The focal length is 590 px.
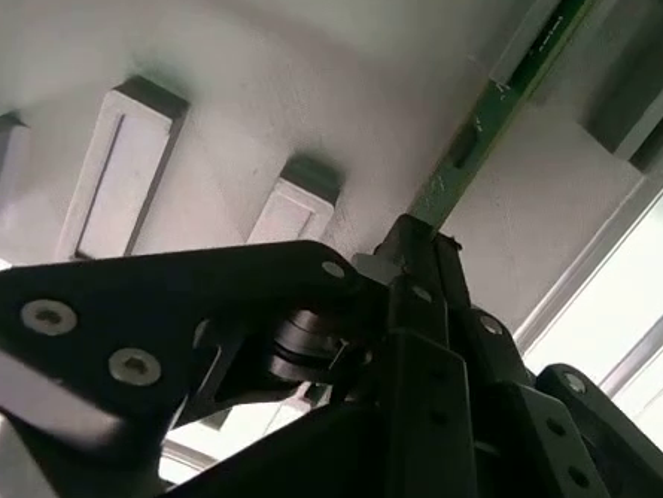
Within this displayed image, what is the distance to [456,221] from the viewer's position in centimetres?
17.4

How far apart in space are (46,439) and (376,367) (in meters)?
0.049

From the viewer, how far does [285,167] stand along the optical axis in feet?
0.561

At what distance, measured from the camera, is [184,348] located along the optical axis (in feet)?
0.270

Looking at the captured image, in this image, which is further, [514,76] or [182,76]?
[182,76]

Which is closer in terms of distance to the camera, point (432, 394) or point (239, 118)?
point (432, 394)

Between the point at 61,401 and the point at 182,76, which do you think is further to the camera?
the point at 182,76

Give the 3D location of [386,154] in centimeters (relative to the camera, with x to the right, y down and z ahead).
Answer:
(1.6, -2.6, 16.7)

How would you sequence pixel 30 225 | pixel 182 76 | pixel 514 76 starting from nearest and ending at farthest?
pixel 514 76
pixel 182 76
pixel 30 225

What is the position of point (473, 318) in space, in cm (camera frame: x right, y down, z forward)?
(3.2, 1.5, 12.9)

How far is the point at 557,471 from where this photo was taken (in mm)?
80

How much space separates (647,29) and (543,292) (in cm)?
8.0

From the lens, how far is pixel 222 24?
0.156 metres

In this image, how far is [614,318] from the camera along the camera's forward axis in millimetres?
191

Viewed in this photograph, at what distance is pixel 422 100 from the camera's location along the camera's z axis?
0.159 m

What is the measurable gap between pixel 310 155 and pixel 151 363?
102 mm

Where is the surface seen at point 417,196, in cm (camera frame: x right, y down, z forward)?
(2.5, -1.5, 16.7)

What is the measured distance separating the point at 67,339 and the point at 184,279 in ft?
0.078

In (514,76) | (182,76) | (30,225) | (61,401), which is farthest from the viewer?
(30,225)

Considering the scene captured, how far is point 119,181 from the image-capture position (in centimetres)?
16.8

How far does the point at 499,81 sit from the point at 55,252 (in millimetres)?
133

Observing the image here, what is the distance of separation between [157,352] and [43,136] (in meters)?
0.120

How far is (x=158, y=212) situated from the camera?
0.181 m
